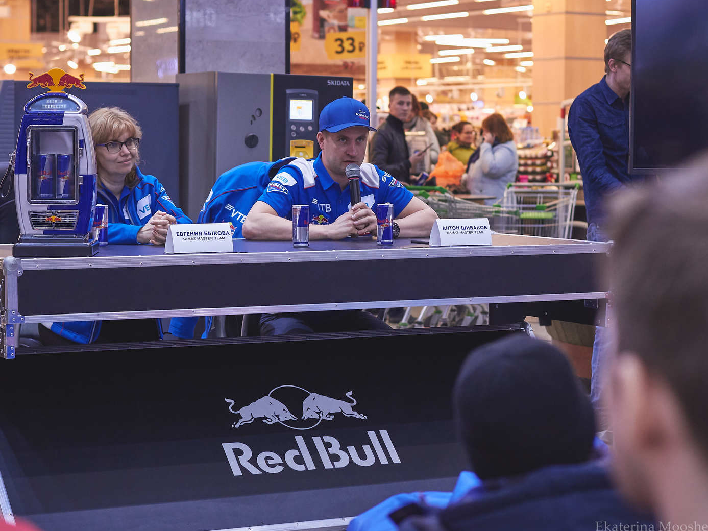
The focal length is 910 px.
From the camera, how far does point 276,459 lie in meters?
2.97

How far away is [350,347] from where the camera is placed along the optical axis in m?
3.35

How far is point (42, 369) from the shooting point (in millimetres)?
2961

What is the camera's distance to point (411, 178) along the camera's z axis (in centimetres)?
875

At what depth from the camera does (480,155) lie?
856 cm

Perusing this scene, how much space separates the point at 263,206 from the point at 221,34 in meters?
2.65

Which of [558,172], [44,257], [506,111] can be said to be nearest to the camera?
[44,257]

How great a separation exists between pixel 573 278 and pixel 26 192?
1.85 m

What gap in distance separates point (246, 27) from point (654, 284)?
5647 mm

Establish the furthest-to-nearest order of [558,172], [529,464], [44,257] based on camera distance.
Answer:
[558,172], [44,257], [529,464]

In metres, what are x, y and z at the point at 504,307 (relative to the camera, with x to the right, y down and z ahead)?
(0.65, 0.18, 3.93)

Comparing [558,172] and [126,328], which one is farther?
[558,172]

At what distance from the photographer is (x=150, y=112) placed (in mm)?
5459

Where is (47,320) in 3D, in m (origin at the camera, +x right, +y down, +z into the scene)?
(-0.85, 0.15, 2.53)

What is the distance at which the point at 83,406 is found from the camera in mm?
2925

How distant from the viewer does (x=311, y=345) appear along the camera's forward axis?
3296 millimetres

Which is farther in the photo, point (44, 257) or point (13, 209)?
point (13, 209)

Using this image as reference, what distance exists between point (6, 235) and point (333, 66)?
15024mm

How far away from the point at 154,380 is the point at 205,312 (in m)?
0.46

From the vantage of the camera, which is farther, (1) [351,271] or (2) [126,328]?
(2) [126,328]

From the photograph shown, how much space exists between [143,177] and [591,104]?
7.00 feet

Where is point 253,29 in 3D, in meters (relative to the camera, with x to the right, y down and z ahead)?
(-0.66, -1.54, 5.92)

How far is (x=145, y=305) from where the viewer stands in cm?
265
